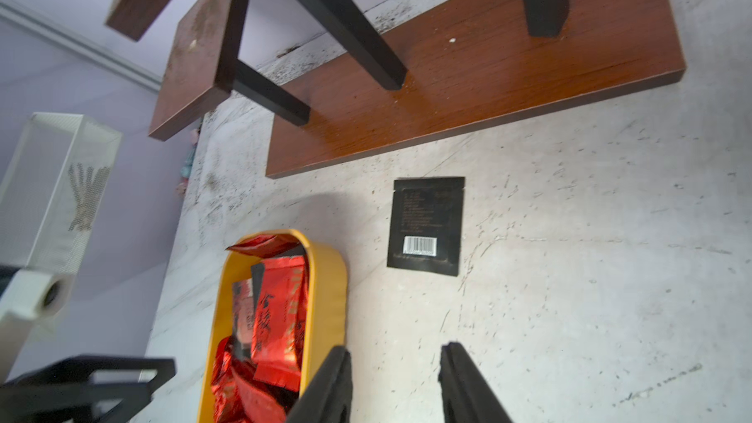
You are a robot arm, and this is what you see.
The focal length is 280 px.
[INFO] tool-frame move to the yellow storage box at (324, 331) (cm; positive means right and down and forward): [-6.7, +13.5, +12.3]
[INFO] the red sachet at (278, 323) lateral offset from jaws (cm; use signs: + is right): -10.7
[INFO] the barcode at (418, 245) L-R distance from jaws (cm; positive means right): +2.3
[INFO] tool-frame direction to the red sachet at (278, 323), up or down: down
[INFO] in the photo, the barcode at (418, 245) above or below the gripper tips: above
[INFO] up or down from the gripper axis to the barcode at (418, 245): down
